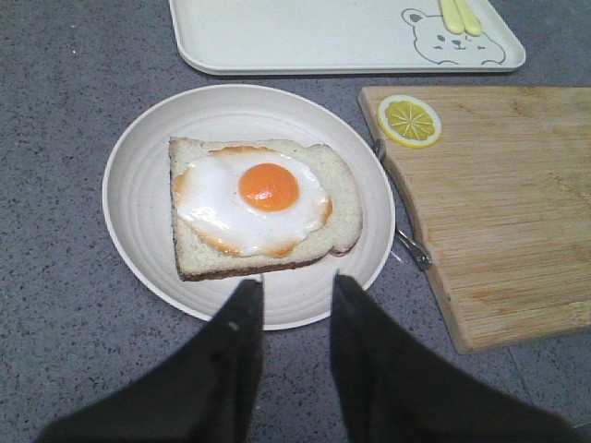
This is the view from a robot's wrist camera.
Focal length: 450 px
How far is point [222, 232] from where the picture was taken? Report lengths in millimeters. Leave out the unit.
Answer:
288
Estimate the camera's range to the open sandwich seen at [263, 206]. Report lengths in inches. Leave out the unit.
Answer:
11.9
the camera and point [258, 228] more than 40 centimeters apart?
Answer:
No
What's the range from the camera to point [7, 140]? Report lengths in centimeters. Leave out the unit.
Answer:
31.9
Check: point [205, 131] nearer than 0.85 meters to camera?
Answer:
Yes
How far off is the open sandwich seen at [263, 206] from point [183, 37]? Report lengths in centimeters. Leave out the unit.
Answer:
20.0
